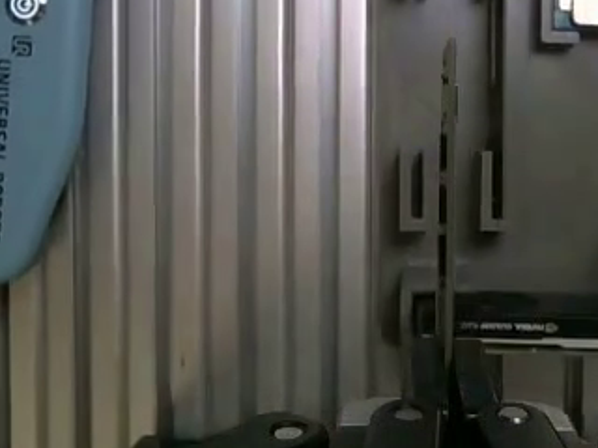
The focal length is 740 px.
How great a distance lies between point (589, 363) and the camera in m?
0.350

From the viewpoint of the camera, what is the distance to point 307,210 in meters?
0.356

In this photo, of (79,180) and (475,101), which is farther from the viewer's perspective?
(79,180)

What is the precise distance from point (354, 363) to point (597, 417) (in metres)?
0.122

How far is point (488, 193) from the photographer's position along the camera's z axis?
318 millimetres

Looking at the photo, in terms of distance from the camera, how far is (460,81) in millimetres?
333

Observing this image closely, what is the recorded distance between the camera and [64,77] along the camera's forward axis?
1.051ft

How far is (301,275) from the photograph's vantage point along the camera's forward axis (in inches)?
14.16

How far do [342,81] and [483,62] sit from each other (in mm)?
67

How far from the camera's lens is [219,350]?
367mm

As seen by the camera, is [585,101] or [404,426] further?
[585,101]

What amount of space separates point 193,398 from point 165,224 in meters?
0.085

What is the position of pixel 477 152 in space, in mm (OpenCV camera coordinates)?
(83, -33, 335)

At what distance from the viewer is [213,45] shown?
1.155 ft

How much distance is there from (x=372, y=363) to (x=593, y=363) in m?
0.107

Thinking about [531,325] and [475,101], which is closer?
[531,325]

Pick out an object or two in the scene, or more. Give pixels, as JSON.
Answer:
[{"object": "ram", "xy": [449, 200]}]

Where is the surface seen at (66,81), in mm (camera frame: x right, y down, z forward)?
(-98, -61, 321)
